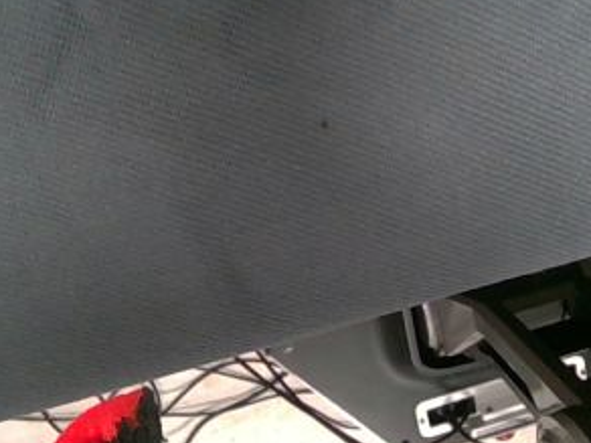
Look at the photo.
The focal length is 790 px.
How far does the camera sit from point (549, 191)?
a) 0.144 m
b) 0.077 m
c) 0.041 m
a
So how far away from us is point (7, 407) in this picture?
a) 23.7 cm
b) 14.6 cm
b
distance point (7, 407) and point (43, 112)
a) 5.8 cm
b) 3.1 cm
a
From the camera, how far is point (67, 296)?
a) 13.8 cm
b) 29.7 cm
a
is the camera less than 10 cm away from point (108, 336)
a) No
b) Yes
a
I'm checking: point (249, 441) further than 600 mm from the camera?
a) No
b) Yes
b
